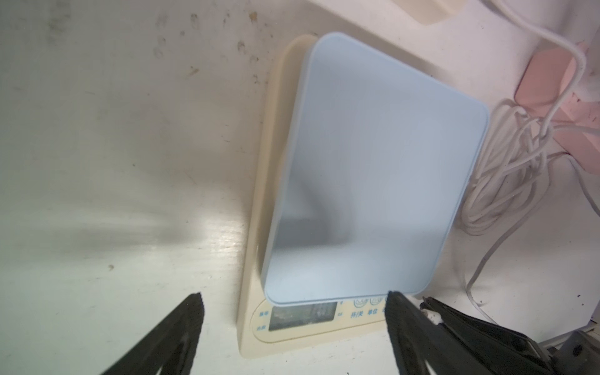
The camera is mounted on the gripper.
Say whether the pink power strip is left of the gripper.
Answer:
No
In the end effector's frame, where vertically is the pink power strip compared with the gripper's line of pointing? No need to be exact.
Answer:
Just 7cm up.
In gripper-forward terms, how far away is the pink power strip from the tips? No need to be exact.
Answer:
12cm forward.
